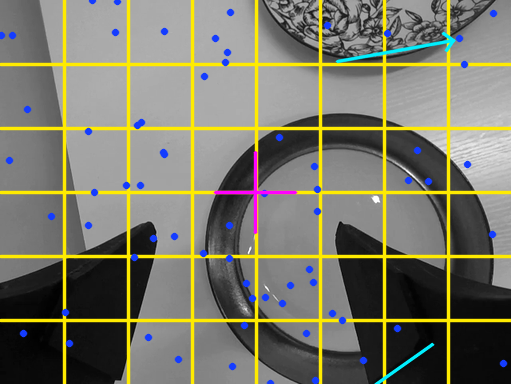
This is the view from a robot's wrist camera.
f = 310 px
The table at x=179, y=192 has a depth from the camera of 31.6 centimeters.
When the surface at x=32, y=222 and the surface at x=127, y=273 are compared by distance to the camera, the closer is the surface at x=127, y=273.
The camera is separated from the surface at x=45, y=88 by 43.4 centimeters.
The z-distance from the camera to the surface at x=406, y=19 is 26.4 centimeters.
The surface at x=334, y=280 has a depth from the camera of 26.4 centimeters.
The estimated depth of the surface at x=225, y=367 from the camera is 29.3 centimeters.
